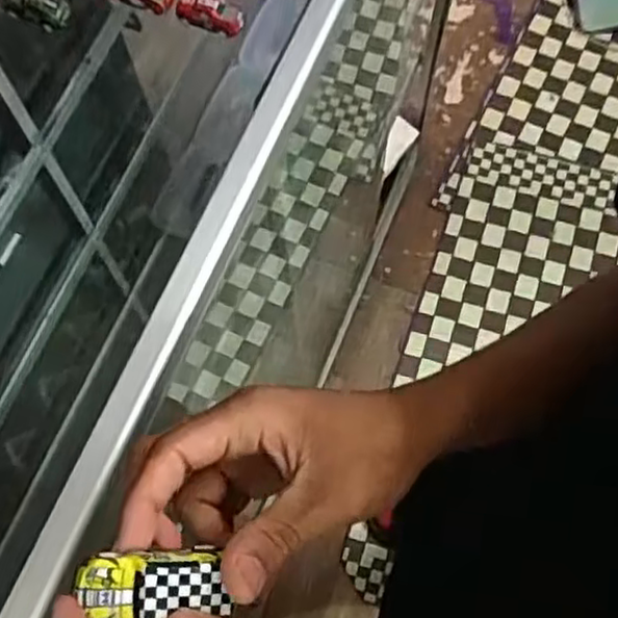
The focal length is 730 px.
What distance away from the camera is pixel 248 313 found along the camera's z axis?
1775mm

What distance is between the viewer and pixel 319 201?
189.0 cm

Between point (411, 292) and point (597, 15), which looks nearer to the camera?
point (411, 292)

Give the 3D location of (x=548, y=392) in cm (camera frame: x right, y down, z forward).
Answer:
(14.8, 5.2, 44.7)

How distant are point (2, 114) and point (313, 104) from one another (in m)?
1.177

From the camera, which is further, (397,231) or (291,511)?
(397,231)

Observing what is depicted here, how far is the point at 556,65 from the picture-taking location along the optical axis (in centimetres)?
205.3

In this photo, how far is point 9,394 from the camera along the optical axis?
1138 mm

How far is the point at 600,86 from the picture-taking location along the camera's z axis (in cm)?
203.3

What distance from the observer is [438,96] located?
6.599ft

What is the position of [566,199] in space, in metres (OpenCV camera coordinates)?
(0.663, -0.279, 1.910)

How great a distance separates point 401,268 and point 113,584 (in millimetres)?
1592

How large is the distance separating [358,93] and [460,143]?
312 mm

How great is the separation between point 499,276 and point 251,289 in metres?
0.607

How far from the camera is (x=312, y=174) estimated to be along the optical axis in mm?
1925

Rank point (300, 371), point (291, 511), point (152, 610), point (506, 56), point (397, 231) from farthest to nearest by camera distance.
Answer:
point (506, 56) → point (397, 231) → point (300, 371) → point (291, 511) → point (152, 610)

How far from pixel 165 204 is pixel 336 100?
2.660 ft

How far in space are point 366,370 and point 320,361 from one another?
4.40 inches

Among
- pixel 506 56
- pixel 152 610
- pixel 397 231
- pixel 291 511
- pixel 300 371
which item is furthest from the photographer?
pixel 506 56

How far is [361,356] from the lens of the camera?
5.641 ft

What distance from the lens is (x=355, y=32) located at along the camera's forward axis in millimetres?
2093

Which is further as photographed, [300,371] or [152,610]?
[300,371]

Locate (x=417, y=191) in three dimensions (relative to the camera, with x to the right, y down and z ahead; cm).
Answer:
(28.4, -30.2, 194.2)
